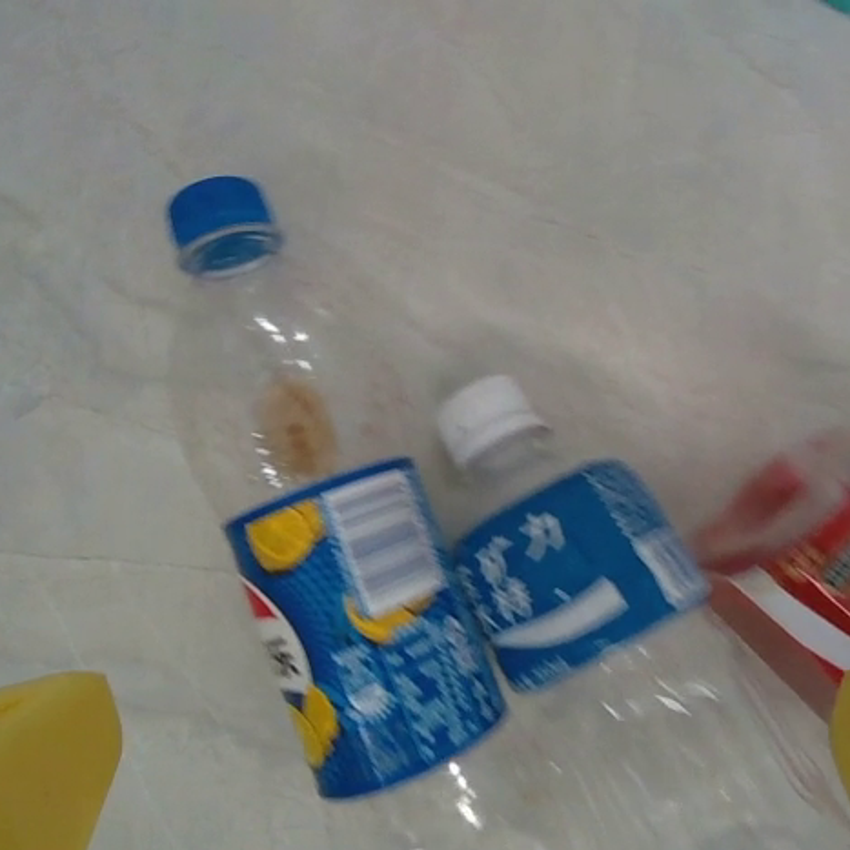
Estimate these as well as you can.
> What's the depth to the blue label at pixel (372, 637), in centimetres? No need to be exact. Just the number.
18
> The blue label at pixel (372, 637), relative to the gripper: left side or right side?
left
